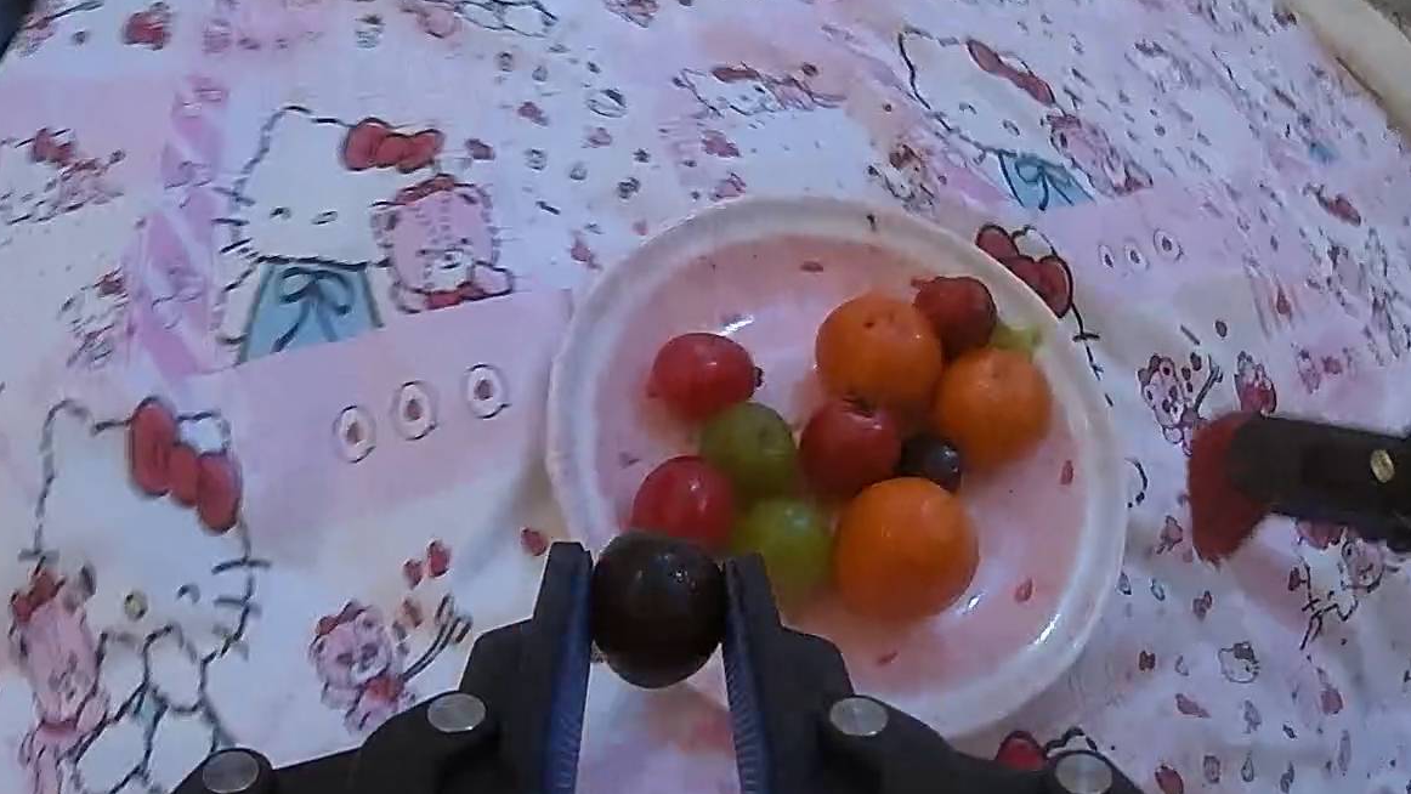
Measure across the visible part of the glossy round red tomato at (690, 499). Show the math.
True size ≈ 2.7 cm
Edges: (641, 486), (734, 512)
Apparent size = √((734 - 641)² + (512 - 486)²) = 97 px
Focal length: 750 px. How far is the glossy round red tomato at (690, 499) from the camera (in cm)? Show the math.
Distance from the camera = focal length · true size / apparent size = 750 · 2.7 / 97 = 20.9 cm
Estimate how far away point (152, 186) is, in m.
0.241
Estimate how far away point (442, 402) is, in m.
0.227
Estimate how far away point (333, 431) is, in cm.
22.1
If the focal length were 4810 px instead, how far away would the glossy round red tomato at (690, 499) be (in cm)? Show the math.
Distance from the camera = focal length · true size / apparent size = 4810 · 2.7 / 97 = 133.9 cm
